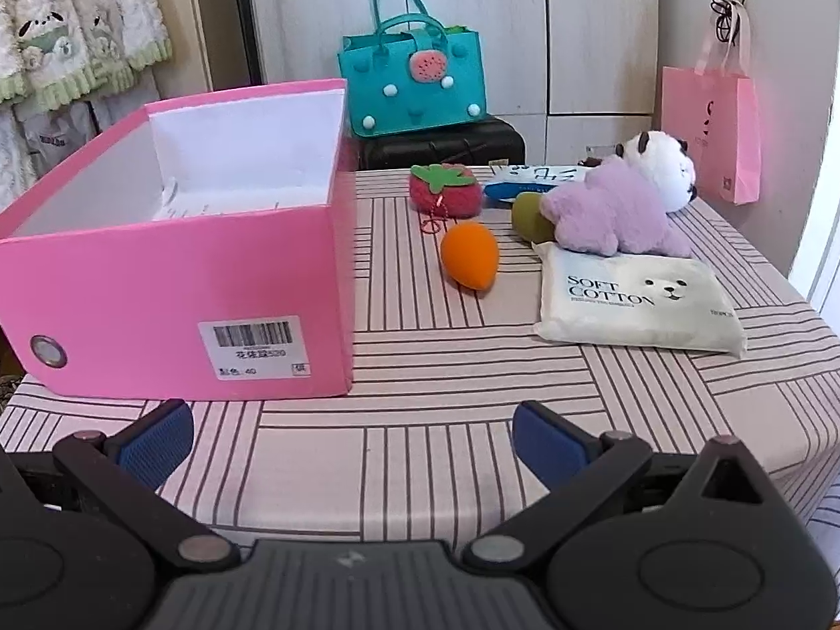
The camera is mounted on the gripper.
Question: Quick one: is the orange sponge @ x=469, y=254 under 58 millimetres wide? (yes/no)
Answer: yes

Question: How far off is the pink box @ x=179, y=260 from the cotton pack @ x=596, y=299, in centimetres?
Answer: ~22.3 centimetres

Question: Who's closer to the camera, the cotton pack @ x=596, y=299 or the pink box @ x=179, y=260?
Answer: the pink box

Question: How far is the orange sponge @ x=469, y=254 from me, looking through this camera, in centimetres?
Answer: ~30.2 centimetres

